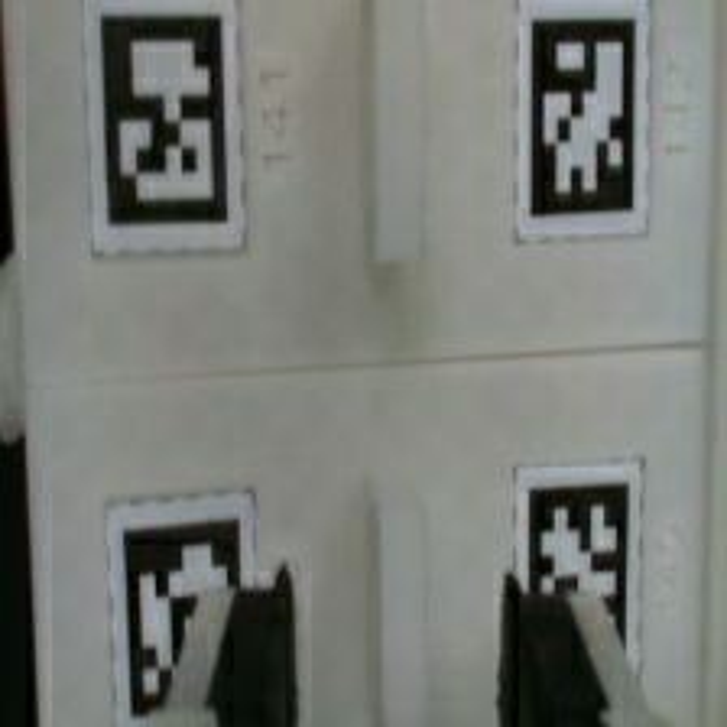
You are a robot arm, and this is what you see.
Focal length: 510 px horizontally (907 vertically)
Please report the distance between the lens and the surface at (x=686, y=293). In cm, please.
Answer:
9.9 centimetres
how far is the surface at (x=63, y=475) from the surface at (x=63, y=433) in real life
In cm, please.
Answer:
0.4 centimetres
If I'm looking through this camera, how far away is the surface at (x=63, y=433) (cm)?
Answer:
9.0 centimetres
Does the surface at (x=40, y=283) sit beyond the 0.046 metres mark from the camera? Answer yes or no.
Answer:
yes
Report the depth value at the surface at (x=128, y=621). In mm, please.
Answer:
92 millimetres
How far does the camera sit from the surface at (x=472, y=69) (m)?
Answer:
0.092 metres
